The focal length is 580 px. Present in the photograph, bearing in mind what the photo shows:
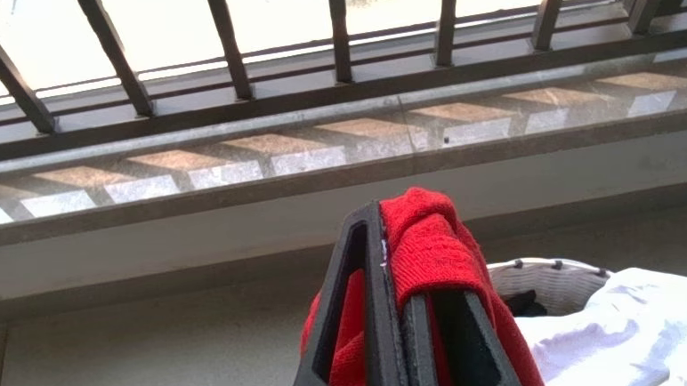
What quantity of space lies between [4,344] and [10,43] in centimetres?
54.0

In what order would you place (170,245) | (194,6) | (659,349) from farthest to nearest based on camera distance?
1. (170,245)
2. (194,6)
3. (659,349)

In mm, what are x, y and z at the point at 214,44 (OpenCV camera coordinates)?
(-167, -191, 764)

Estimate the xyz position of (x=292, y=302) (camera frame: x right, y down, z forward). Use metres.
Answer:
(-0.088, 0.187, 0.966)

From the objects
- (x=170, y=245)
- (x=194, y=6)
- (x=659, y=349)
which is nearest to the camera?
(x=659, y=349)

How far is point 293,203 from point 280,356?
271mm

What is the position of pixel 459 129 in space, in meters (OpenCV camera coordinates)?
(0.153, -0.083, 0.781)

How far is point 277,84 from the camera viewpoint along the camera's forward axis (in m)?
0.769

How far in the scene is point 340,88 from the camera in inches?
29.94

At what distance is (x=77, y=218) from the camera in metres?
0.756

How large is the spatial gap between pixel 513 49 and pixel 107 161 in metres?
0.563

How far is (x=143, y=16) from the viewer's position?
703mm

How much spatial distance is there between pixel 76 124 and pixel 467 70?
0.512 meters

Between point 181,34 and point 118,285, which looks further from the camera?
point 118,285

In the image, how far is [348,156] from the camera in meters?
0.768

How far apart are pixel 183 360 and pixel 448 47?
625mm

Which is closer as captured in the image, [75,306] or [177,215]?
[177,215]

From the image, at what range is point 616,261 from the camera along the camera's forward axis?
97.0cm

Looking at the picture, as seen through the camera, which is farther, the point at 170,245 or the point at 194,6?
the point at 170,245

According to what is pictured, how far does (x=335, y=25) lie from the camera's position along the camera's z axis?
0.684m

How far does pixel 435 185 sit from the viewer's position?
0.848 metres

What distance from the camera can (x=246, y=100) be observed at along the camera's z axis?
2.477ft

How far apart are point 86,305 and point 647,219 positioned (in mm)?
985
